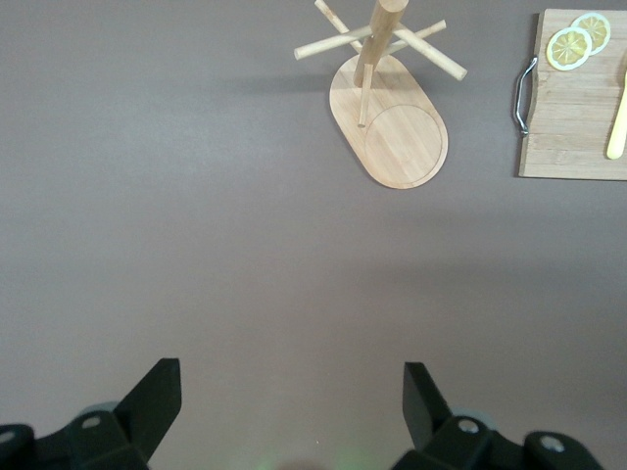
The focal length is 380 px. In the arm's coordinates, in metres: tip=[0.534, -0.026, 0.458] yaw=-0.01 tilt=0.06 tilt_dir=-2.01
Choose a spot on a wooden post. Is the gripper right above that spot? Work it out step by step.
Wooden post: at (377, 44)
Spot straight below the gripper: (317, 237)
Error right in the picture: about 0.070 m
Error up in the picture: about 0.222 m
Picture right, in the arm's axes = (cos(yaw), sin(yaw)) = (cos(-0.01), sin(-0.01)) = (1.000, -0.010)
Picture up, in the arm's axes = (-sin(yaw), cos(yaw)) = (0.010, 1.000)
Move = error right * picture right + error up * picture up = 0.070 * (1.000, -0.010) + 0.222 * (0.010, 1.000) = (0.072, 0.221) m
Target = tip + move = (0.534, -0.026) + (0.072, 0.221) = (0.606, 0.195) m
Length of the move = sqrt(0.072^2 + 0.221^2) = 0.232 m
Lined up (within 0.02 m)? 0.232 >= 0.02, so no
